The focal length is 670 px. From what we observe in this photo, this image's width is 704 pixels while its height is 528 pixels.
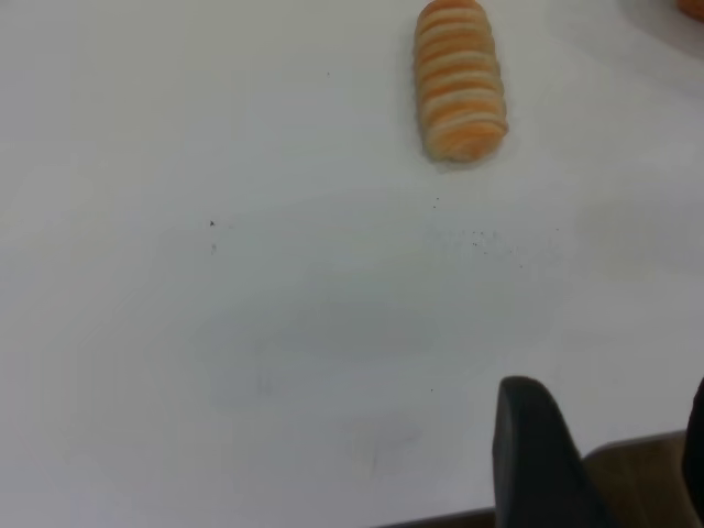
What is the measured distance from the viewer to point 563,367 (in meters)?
0.438

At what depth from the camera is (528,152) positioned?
51.4 cm

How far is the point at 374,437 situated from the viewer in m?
0.426

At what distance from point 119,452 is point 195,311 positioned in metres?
0.103

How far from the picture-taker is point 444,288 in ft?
1.535

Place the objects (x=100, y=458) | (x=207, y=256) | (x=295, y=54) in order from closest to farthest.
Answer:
(x=100, y=458)
(x=207, y=256)
(x=295, y=54)

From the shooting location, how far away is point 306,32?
0.582m

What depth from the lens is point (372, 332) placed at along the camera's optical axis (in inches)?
17.99

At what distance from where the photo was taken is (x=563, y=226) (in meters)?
0.484

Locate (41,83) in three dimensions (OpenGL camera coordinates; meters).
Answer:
(-0.268, 0.160, -0.574)

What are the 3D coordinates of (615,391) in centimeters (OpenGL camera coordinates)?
(16.2, -7.5, -42.9)

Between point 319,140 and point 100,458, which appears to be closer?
point 100,458

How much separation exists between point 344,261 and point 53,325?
8.22 inches

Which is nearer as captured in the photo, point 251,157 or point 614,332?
point 614,332

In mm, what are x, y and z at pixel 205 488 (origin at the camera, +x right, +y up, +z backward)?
(-95, -134, -420)

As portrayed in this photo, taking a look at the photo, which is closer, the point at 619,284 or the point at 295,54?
the point at 619,284

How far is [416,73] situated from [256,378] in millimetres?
266

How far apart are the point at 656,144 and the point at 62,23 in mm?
511

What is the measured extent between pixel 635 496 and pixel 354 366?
188 millimetres

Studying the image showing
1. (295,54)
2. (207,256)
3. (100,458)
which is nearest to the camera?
(100,458)

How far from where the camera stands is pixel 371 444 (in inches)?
16.71

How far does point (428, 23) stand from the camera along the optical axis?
52.4cm

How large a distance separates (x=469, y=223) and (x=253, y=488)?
0.234m
